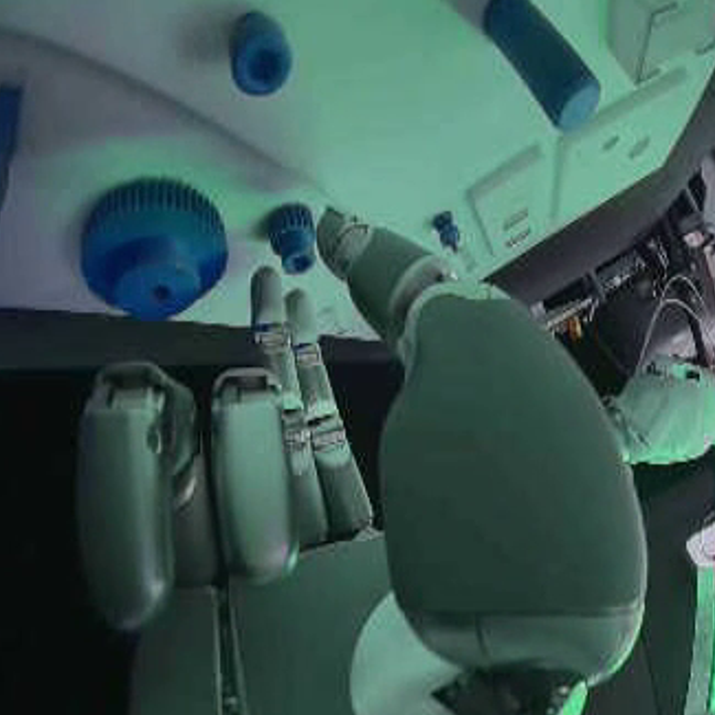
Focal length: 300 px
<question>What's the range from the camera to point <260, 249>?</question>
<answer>14.7 centimeters from the camera.</answer>
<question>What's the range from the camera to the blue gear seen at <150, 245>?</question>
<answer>9.4 centimeters from the camera.</answer>
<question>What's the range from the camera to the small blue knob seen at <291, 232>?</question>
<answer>12.6 centimeters from the camera.</answer>
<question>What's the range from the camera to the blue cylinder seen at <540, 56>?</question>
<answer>5.3 centimeters from the camera.</answer>
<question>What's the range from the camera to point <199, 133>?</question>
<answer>8.2 centimeters from the camera.</answer>
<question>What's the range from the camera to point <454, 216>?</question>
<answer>18.7 centimeters from the camera.</answer>
